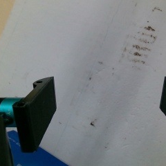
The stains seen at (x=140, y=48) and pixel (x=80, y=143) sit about 18.4 centimeters from each other.
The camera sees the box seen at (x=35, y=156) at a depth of 24.4 centimeters.
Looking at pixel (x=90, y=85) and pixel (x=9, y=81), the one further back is pixel (x=9, y=81).
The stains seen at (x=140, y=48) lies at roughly 23.3 centimeters from the camera.
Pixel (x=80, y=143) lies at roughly 25.1 centimeters from the camera.
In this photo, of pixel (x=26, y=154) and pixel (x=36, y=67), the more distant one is pixel (x=36, y=67).
